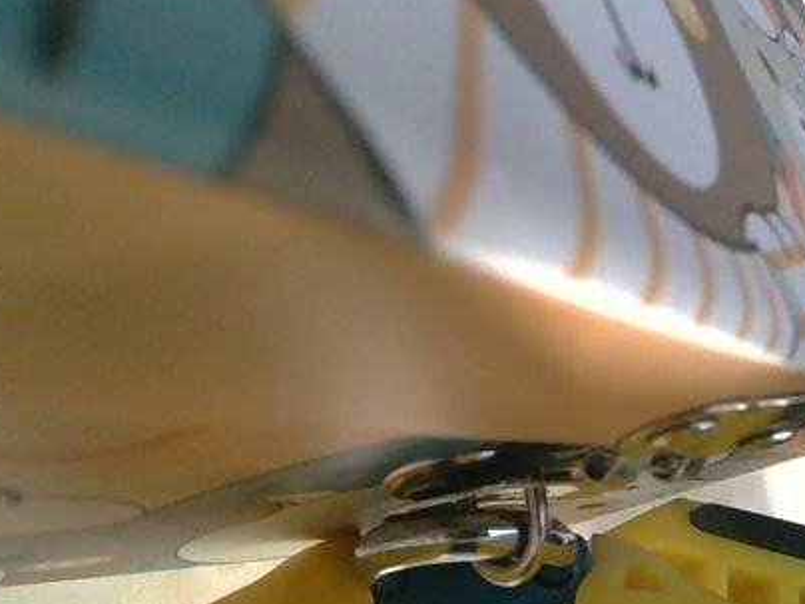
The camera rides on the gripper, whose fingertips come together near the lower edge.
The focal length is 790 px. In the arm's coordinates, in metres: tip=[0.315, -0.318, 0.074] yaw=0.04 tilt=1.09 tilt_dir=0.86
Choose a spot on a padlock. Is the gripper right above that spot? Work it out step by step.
Padlock: at (441, 535)
Spot straight below the gripper: (198, 565)
Error right in the image ≈ -0.018 m, ignoring height (the point only appears right of the landing spot because of the viewpoint)
Error up in the image ≈ 0.008 m
Image right, in the arm's axes = (cos(yaw), sin(yaw)) = (cos(0.04), sin(0.04)) = (0.999, 0.040)
Image up, in the arm's axes = (-sin(yaw), cos(yaw)) = (-0.040, 0.999)
Move = error right × image right + error up × image up = -0.018 × (0.999, 0.040) + 0.008 × (-0.040, 0.999) = (-0.018, 0.007) m
New position = tip + move = (0.315, -0.318) + (-0.018, 0.007) = (0.297, -0.311) m
Distance to move = √((-0.018)² + 0.007²) = 0.019 m
Lined up (within 0.02 m)? 0.019 < 0.02, so yes
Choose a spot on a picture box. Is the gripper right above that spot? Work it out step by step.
Picture box: at (142, 300)
Spot straight below the gripper: (198, 565)
Error right in the image ≈ -0.061 m
Error up in the image ≈ 0.019 m
Image right, in the arm's axes = (cos(yaw), sin(yaw)) = (cos(0.04), sin(0.04)) = (0.999, 0.040)
Image up, in the arm's axes = (-sin(yaw), cos(yaw)) = (-0.040, 0.999)
Move = error right × image right + error up × image up = -0.061 × (0.999, 0.040) + 0.019 × (-0.040, 0.999) = (-0.062, 0.017) m
New position = tip + move = (0.315, -0.318) + (-0.062, 0.017) = (0.253, -0.301) m
Distance to move = √((-0.062)² + 0.017²) = 0.064 m
Lined up (within 0.02 m)? 0.064 ≥ 0.02, so no
